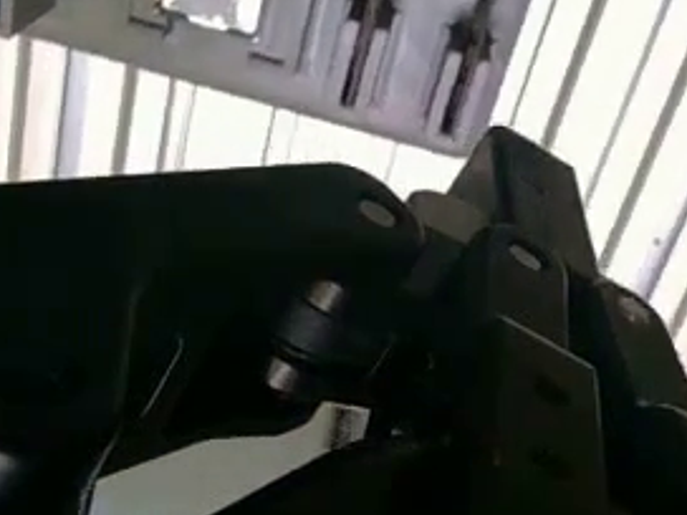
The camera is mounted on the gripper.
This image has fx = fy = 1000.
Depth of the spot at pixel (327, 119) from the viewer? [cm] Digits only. 36.9
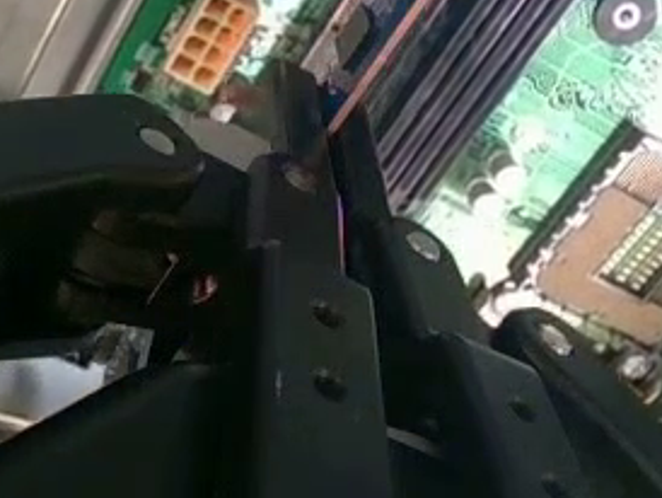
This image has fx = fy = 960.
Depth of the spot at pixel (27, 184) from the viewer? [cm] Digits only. 9.0
